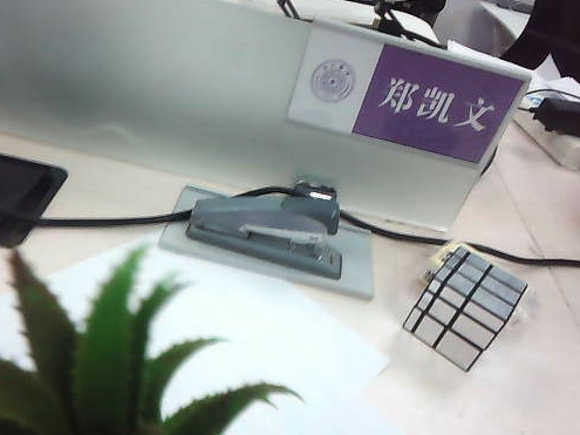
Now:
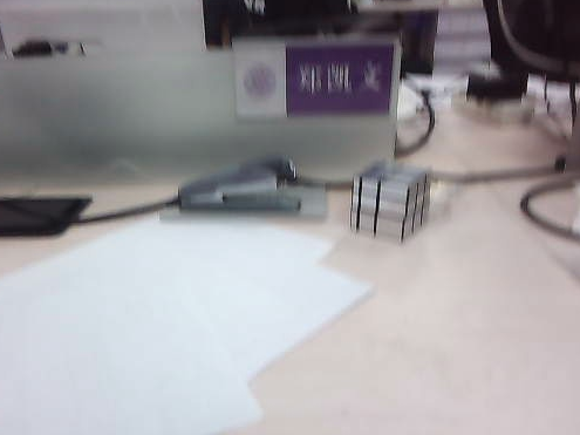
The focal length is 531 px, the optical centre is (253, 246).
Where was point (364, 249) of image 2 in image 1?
[422, 372]
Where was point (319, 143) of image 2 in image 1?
[378, 174]
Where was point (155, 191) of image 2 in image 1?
[154, 183]
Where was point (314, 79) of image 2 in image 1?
[405, 97]
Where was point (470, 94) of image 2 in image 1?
[538, 115]
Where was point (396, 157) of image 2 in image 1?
hidden
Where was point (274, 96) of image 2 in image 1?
[345, 103]
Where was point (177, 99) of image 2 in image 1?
[211, 68]
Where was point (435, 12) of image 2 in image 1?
out of view
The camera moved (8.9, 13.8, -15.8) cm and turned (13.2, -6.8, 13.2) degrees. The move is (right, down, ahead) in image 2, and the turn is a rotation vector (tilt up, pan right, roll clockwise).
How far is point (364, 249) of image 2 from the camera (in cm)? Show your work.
Match in image 1: (422, 372)
Lens distortion: small
Corrected for the turn = (422, 372) rotated by (-13.2, 6.8, -13.2) degrees = (555, 463)
Parallax in y = 463 − 249 = 214 px
Pixels from centre = 463 − 246 = 217 px
Depth = (focal length × move down − pixels from centre × move ahead) / parallax = (531 × 13.8 − 217 × (-15.8)) / 214 = (7327.8 − (-3428.6)) / 214 = 10756.4 / 214 = 50.3 cm
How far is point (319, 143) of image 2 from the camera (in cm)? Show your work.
Match in image 1: (378, 174)
Lens distortion: small
Corrected for the turn = (378, 174) rotated by (-13.2, 6.8, -13.2) degrees = (438, 261)
Parallax in x = 438 − 319 = 119 px
Pixels from centre = 438 − 253 = 185 px
Depth = (focal length × move right − pixels from centre × move ahead) / parallax = (531 × 8.9 − 185 × (-15.8)) / 119 = (4725.9 − (-2923)) / 119 = 7648.9 / 119 = 64.3 cm
